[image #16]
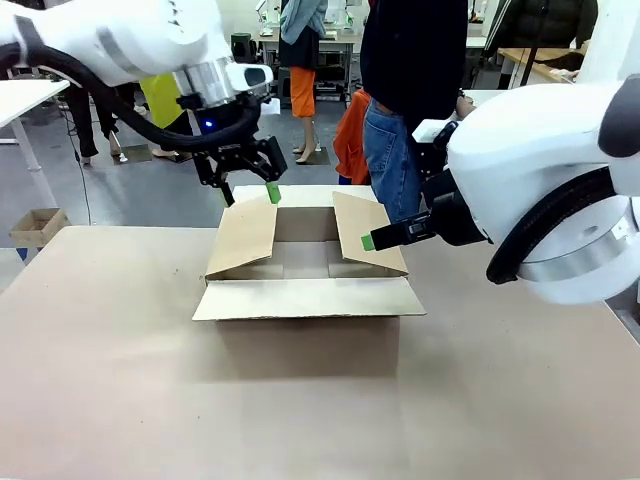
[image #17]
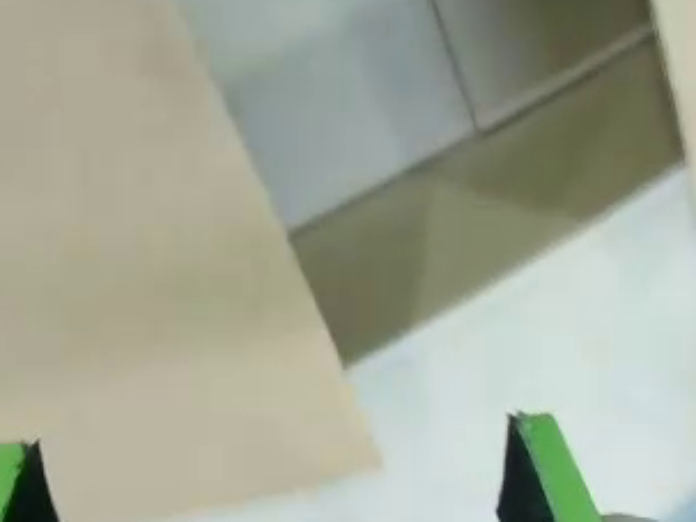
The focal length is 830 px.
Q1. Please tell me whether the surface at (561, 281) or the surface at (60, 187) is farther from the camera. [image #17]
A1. the surface at (561, 281)

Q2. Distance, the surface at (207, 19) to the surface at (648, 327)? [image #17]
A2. 20.7 cm

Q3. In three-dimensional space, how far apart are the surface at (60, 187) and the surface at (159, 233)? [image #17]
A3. 2.6 cm

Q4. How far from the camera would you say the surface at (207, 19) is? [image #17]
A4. 30.9 cm

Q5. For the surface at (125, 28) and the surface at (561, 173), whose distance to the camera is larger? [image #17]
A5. the surface at (561, 173)

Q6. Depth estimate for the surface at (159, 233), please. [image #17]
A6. 19.6 cm

